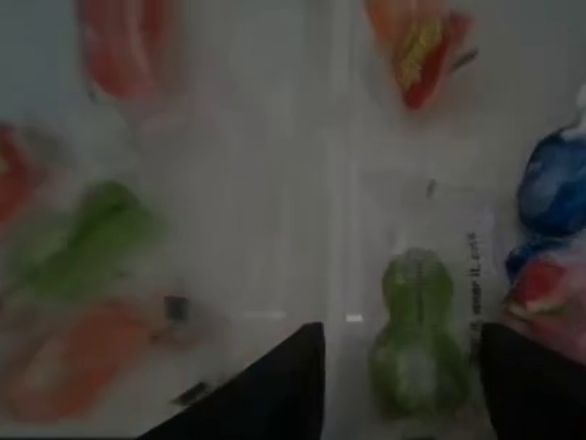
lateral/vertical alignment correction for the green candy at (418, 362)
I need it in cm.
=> right: 0.3; down: 0.7
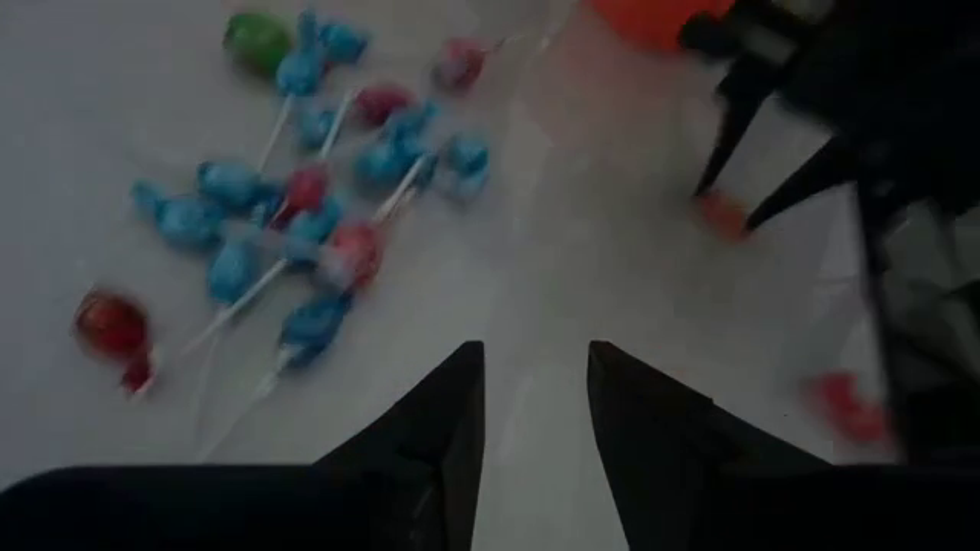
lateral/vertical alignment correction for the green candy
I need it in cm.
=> left: 13.2; up: 8.7
